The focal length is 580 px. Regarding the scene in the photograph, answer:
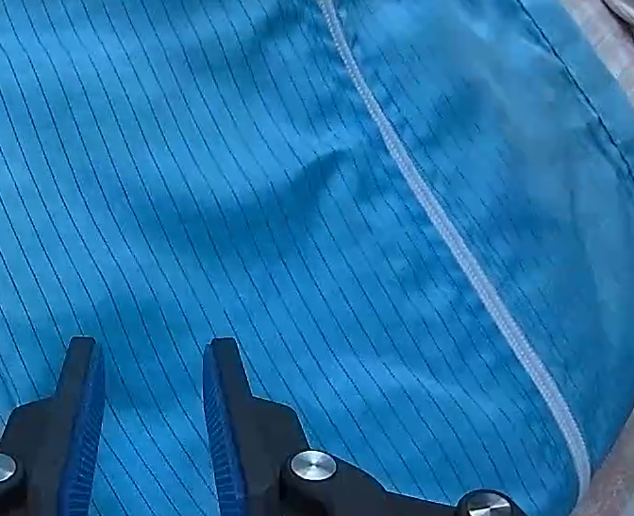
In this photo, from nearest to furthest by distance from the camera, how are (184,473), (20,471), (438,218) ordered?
(20,471) → (184,473) → (438,218)

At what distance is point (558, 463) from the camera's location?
19.0cm

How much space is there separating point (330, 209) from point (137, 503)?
4.06 inches

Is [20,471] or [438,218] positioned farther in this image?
[438,218]

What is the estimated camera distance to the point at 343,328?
0.174m

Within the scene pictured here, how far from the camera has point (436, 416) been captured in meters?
0.176

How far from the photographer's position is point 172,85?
0.542 feet

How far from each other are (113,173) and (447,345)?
117mm

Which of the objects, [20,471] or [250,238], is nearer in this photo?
[20,471]

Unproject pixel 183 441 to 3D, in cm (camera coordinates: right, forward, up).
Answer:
(-3.3, 14.5, -4.9)

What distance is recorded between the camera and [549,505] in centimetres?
18.6

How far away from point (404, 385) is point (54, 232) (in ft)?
0.367

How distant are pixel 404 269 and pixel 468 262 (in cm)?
2.7

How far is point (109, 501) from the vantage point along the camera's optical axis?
13.3 cm

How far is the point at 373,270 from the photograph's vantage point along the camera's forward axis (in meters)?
0.183

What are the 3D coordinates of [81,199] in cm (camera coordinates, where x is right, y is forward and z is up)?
(-6.3, 14.7, 1.5)

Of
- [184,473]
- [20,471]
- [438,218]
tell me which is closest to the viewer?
[20,471]

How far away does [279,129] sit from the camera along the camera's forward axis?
0.588ft

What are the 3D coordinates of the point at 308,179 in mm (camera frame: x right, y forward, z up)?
(-3, 179, 24)

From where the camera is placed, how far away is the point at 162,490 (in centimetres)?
13.8

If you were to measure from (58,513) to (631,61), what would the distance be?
42.7 centimetres

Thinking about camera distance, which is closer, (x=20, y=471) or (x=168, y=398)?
(x=20, y=471)

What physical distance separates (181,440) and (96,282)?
0.048 meters
